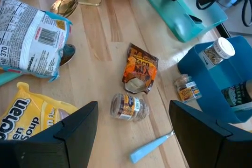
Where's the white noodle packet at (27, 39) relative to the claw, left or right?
left
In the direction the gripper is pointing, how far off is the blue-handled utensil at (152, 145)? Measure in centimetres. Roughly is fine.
11 cm
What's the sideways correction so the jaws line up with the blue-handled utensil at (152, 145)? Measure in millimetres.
right: 39 mm
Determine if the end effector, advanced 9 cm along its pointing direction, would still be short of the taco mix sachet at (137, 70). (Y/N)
Y
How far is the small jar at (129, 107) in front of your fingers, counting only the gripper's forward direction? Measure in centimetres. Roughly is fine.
12 cm
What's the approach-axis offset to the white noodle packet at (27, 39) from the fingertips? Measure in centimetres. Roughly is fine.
11 cm
